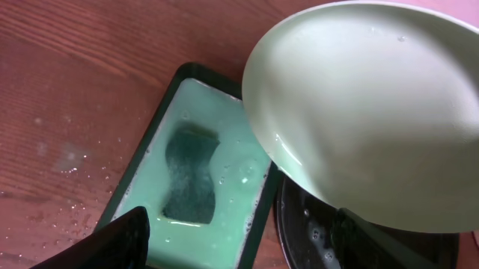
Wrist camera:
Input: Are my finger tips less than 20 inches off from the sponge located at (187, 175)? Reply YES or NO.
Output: YES
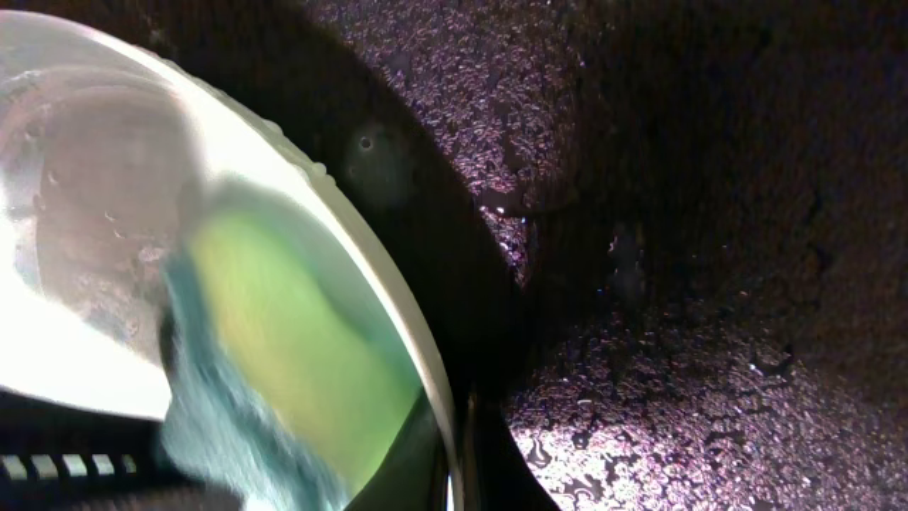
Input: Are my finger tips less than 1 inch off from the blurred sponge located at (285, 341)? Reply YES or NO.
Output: NO
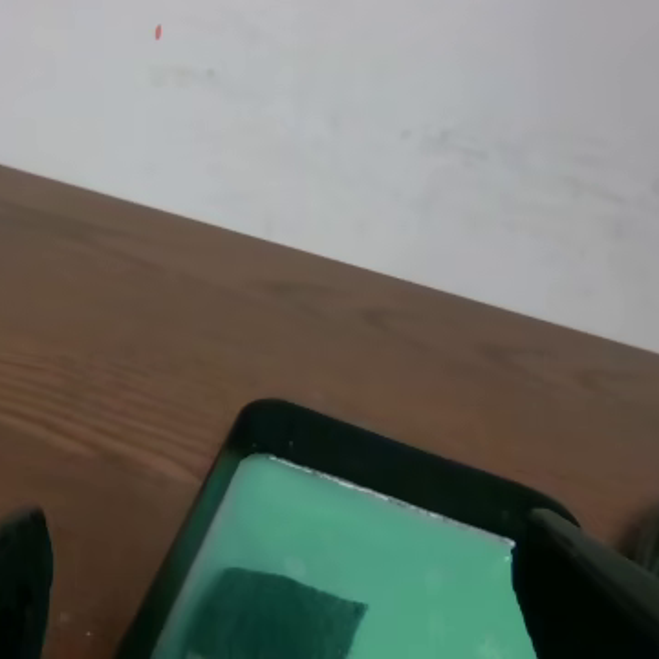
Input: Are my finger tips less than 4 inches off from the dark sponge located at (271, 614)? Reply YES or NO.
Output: NO
